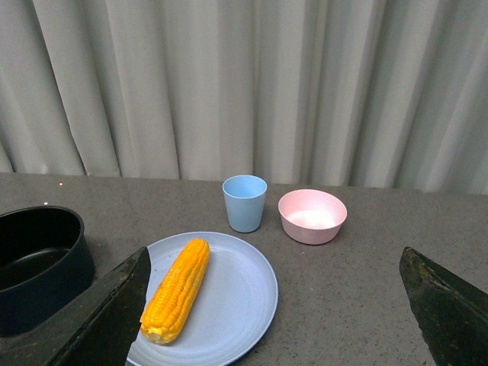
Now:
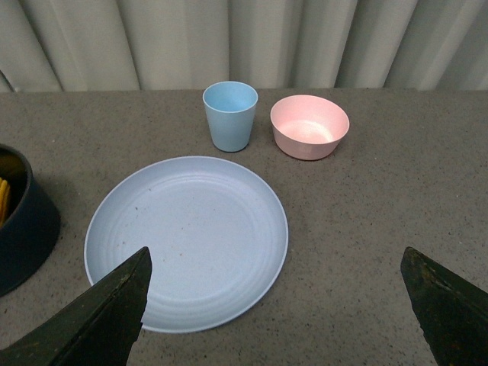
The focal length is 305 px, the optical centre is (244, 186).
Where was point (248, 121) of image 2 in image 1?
[258, 207]
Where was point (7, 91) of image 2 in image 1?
[81, 175]
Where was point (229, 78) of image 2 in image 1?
[250, 173]
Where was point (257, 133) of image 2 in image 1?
[268, 218]
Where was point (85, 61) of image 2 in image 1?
[141, 155]
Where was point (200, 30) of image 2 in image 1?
[230, 137]
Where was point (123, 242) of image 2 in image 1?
hidden
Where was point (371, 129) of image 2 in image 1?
[373, 222]
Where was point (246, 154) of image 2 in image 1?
[256, 235]
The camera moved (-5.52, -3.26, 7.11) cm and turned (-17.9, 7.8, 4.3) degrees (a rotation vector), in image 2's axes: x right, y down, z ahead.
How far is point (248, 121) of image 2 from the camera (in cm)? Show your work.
In image 1: (258, 207)
Lens distortion: small
Corrected for the turn = (258, 207) rotated by (17.9, -7.8, -4.3) degrees = (214, 110)
Parallax in x = 214 − 248 = -34 px
Pixels from centre = 214 − 244 = -30 px
Depth = (focal length × move right − pixels from centre × move ahead) / parallax = (305 × (-5.52) − (-30) × 7.11) / (-34) = (-1683.6 − (-213.3)) / (-34) = -1470.3 / (-34) = 43.2 cm
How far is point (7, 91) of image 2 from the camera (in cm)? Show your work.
In image 1: (81, 175)
Lens distortion: small
Corrected for the turn = (81, 175) rotated by (17.9, -7.8, -4.3) degrees = (6, 86)
Parallax in y = 86 − 91 = -5 px, too small to triangulate
Depth ≈ 55.7 cm
